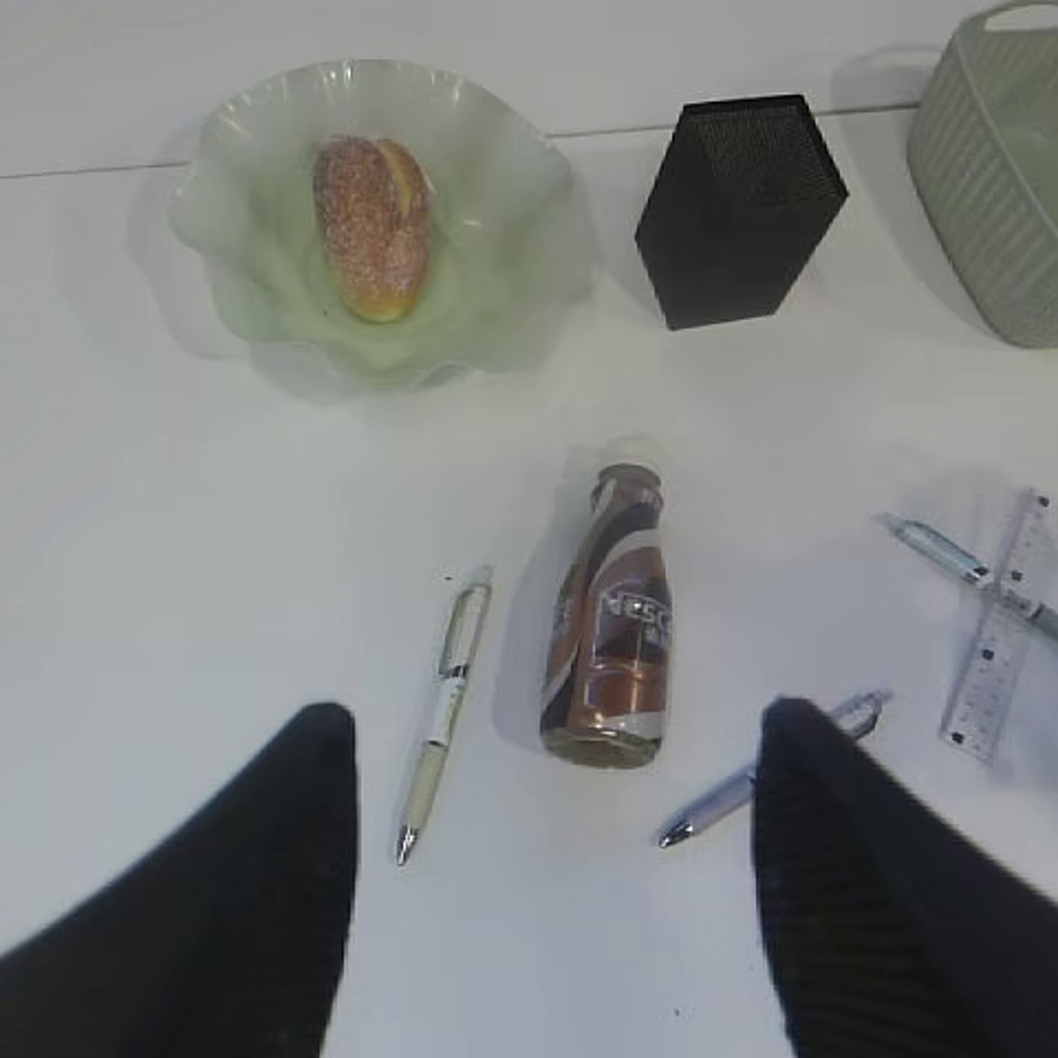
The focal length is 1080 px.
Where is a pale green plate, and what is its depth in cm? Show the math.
Location: (514, 236)
Opposite edges: (199, 156), (588, 288)
Size in pixels = sqrt((588 - 199)**2 + (288 - 156)**2) = 411 px
Actual size ~ 21.9 cm
Distance from the camera = focal length * actual size / size in pixels = 1080 * 21.9 / 411 = 57.5 cm
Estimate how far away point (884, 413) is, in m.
0.643
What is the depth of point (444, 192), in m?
0.643
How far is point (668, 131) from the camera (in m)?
0.711
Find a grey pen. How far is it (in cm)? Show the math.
Location: (470, 611)
Opposite edges: (407, 860), (479, 571)
Size in pixels = sqrt((479 - 407)**2 + (860 - 571)**2) = 298 px
Actual size ~ 14.3 cm
Distance from the camera = focal length * actual size / size in pixels = 1080 * 14.3 / 298 = 51.8 cm
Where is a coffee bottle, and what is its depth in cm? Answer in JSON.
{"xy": [607, 671], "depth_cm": 48.5}
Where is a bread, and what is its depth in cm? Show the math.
Location: (371, 188)
Opposite edges: (371, 139), (371, 320)
Size in pixels = 320 - 139 = 181 px
Actual size ~ 9.6 cm
Distance from the camera = focal length * actual size / size in pixels = 1080 * 9.6 / 181 = 57.3 cm
